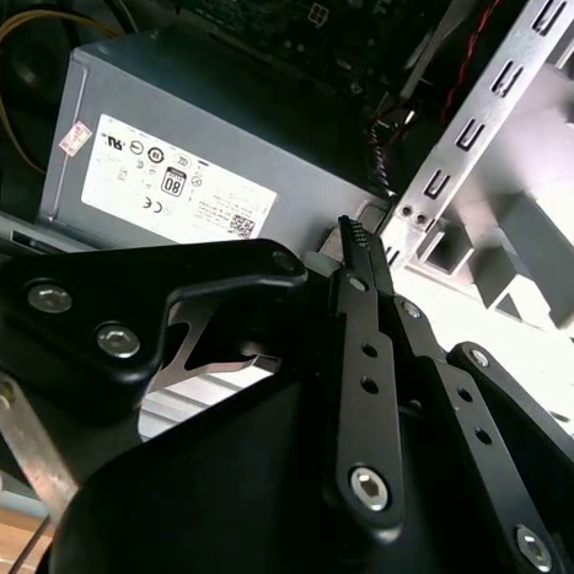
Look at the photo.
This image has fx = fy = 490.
Input: Check the length of the white label located at <148, 182>. Answer in mm. Just the number.
Output: 77
Input: What's the camera's distance to the white label located at <148, 182> in mm? Just the number.
Output: 209
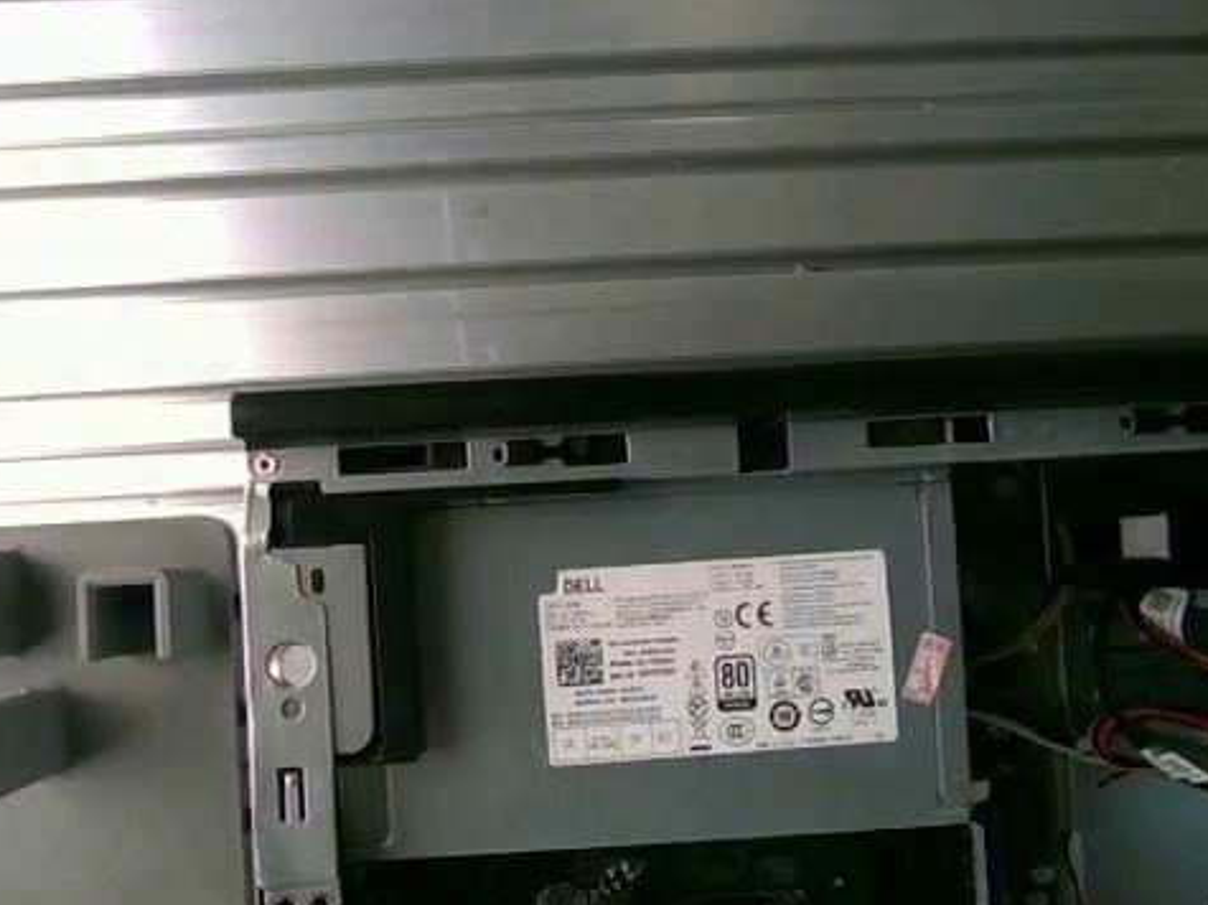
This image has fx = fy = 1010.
Input: What's the camera's distance to the white label located at <751, 652> in mm? Just the number.
Output: 221
